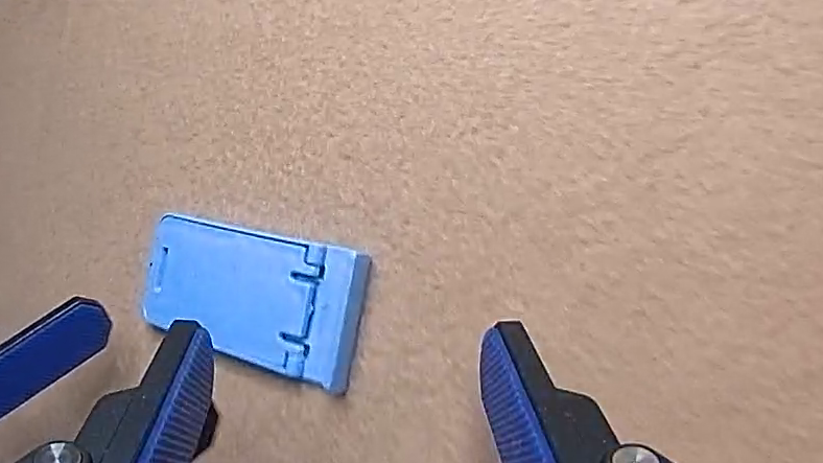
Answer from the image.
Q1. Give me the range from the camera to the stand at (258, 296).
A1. About 171 millimetres.

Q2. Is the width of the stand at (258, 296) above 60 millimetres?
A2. No.

